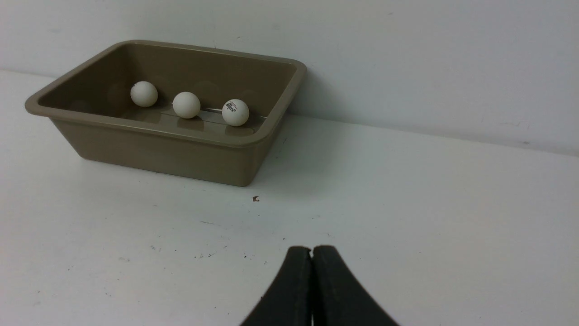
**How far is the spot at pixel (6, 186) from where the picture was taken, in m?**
The depth is 0.51 meters.

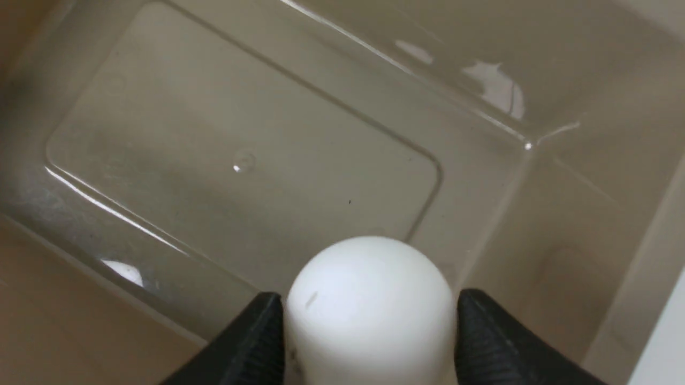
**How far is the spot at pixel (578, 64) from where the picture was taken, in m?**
The depth is 0.20 meters.

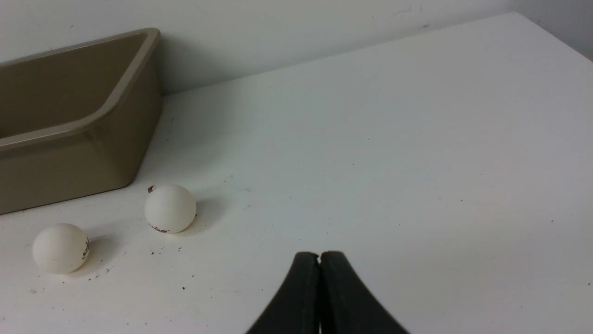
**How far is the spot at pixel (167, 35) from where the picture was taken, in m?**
The depth is 0.54 meters.

